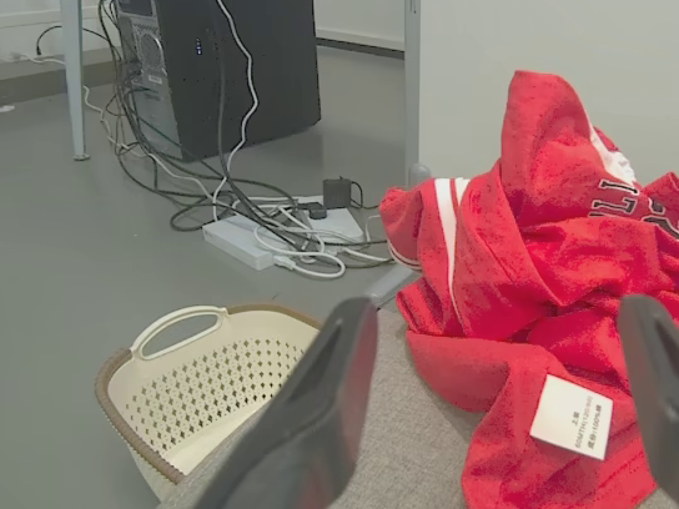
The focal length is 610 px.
Q: How far into the scene is the black computer tower located at (x=224, y=56), counting from the camera?
A: Approximately 1752 millimeters.
Q: quick q: pixel (x=473, y=230) under 200 millimeters from the cam? Yes or no?
A: No.
Q: Along the viewing direction, how far away is pixel (x=151, y=167)?
A: Approximately 1814 millimeters.
Q: How far away from the viewer does pixel (x=449, y=203) sit?
A: Approximately 346 millimeters.
Q: Tell me if pixel (x=184, y=11) is nearer to the camera than 3000 millimeters. Yes or no?
A: Yes.
